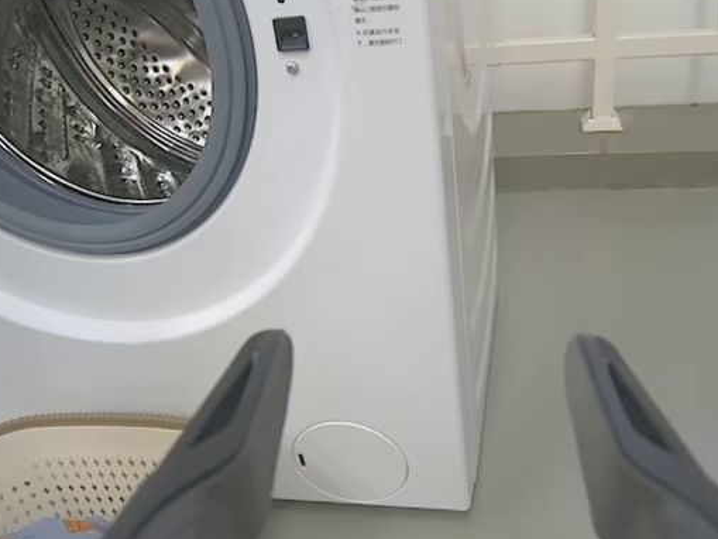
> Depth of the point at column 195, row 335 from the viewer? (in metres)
The camera is separated from the point at column 195, row 335 by 0.599 m.
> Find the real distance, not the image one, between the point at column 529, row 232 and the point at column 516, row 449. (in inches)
In the real scene, the point at column 529, row 232 and the point at column 516, row 449 are separated by 18.8 in, point to point.
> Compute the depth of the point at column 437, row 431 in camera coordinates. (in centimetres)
In this image, the depth of the point at column 437, row 431 is roughly 59.4 cm.
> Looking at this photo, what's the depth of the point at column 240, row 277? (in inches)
In camera coordinates, the point at column 240, row 277 has a depth of 22.6 in.
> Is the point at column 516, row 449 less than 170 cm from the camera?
yep
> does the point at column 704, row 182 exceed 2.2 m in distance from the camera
nope
